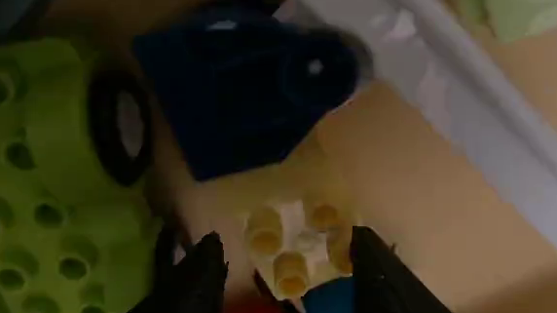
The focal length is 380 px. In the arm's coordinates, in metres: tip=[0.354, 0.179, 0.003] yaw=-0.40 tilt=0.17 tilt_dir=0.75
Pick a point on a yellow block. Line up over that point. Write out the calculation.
Yellow block: at (309, 244)
Where the gripper would land: (288, 238)
Error right in the image ≈ 0.005 m
Error up in the image ≈ -0.002 m
Image right, in the arm's axes = (cos(yaw), sin(yaw)) = (cos(-0.40), sin(-0.40)) = (0.921, -0.389)
Image up, in the arm's axes = (-sin(yaw), cos(yaw)) = (0.389, 0.921)
Move = error right * image right + error up * image up = 0.005 * (0.921, -0.389) + (-0.002) * (0.389, 0.921) = (0.004, -0.004) m
Goal = tip + move = (0.354, 0.179) + (0.004, -0.004) = (0.358, 0.175) m
Length of the move = sqrt(0.004^2 + (-0.004)^2) = 0.006 m
Already lined up (within 0.02 m)? 0.006 < 0.02, so yes
